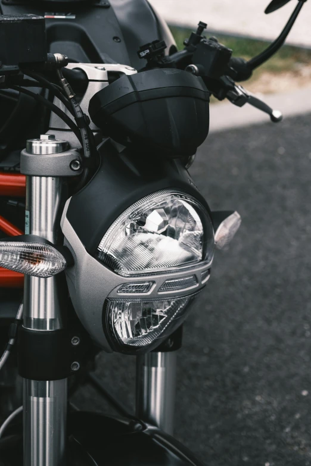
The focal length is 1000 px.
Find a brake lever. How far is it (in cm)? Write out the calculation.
Location: (252, 100)
Opposite edges: (229, 90), (282, 118)
Span in pixels = √((282 - 229)² + (118 - 90)²) = 60 px
Physical span ≈ 10.0 cm
Depth = focal length × physical span / span in pixels = 1000 × 10.0 / 60 = 166.7 cm
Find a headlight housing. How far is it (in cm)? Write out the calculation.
Location: (137, 255)
Opposite edges: (123, 352), (162, 160)
Span in pixels = √((162 - 123)² + (352 - 160)²) = 196 px
Physical span ≈ 26.1 cm
Depth = focal length × physical span / span in pixels = 1000 × 26.1 / 196 = 133.2 cm
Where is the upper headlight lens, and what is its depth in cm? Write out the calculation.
Location: (158, 235)
Opposite edges: (98, 253), (210, 219)
Span in pixels = √((210 - 98)² + (253 - 219)²) = 117 px
Physical span ≈ 15.7 cm
Depth = focal length × physical span / span in pixels = 1000 × 15.7 / 117 = 134.2 cm
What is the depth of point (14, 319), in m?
1.438
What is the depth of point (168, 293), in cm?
134.5
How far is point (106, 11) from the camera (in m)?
1.647
